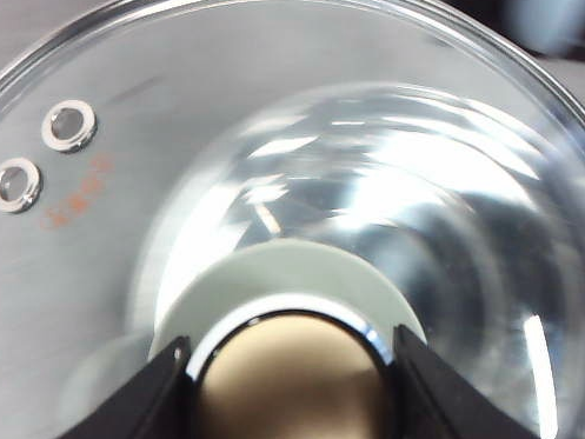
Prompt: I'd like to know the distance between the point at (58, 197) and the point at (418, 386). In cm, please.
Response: approximately 14.9 centimetres

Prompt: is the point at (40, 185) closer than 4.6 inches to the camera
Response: no

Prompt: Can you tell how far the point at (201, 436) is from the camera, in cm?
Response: approximately 10.3 centimetres

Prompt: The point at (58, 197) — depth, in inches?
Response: approximately 7.6 inches

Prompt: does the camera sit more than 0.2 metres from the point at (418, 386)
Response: no

